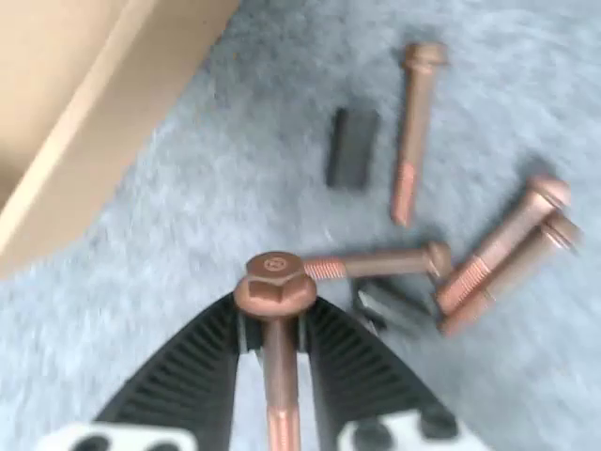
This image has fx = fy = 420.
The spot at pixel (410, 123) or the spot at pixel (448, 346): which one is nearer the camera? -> spot at pixel (410, 123)
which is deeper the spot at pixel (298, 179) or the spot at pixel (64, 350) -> spot at pixel (64, 350)
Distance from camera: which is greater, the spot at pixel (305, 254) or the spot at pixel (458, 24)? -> spot at pixel (305, 254)
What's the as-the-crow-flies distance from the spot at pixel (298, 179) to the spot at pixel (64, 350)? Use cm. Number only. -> 15.5
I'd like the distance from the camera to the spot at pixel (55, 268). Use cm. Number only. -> 21.2
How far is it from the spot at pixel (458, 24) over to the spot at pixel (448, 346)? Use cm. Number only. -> 14.6
